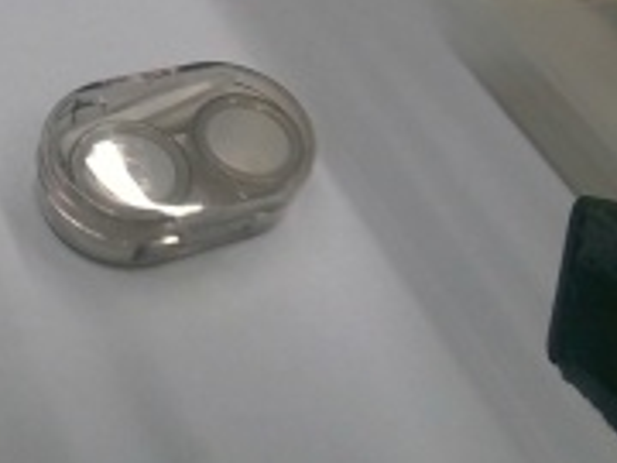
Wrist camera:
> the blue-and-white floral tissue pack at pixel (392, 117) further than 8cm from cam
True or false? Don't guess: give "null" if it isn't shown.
null
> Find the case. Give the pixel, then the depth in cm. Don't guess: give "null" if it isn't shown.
(176, 169), 15.4cm
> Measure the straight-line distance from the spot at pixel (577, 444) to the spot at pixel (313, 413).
5.9cm
